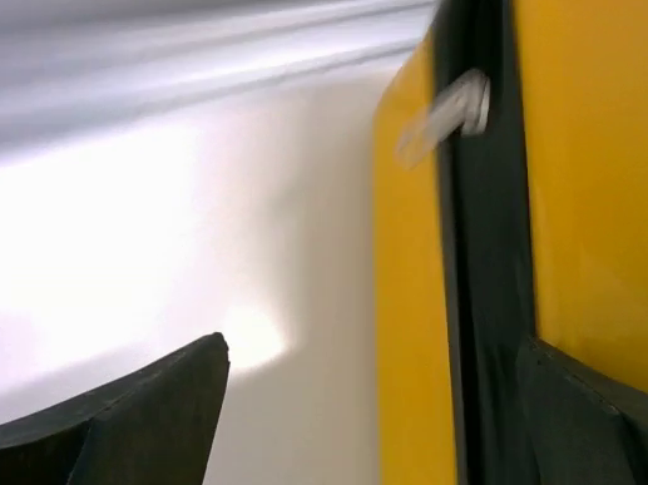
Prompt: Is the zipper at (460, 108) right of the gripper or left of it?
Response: Right, judging by the image.

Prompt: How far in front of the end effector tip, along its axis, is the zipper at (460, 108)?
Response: 2.7 in or so.

